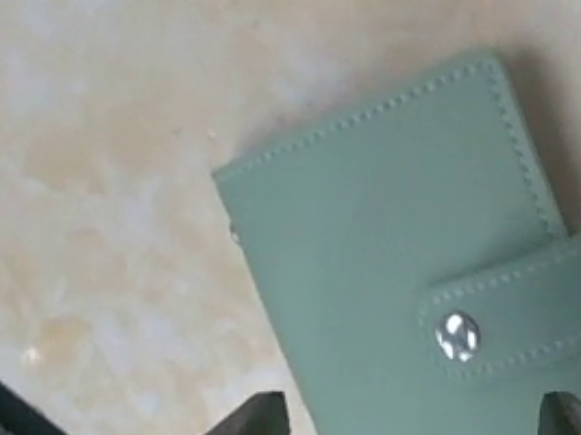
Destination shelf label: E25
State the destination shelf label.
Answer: E25
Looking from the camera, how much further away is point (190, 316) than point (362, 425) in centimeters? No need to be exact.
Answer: 4 cm
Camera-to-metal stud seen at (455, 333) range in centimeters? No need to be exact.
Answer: 19 cm
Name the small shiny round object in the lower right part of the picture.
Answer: A metal snap button
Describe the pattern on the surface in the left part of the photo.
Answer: It has a mottled, marble-like pattern of cream and tan patches.
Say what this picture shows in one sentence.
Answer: A muted green wallet or small notebook cover with a snap-fastened strap lies on a cream and tan surface, with dark gripper tips at the bottom edge.
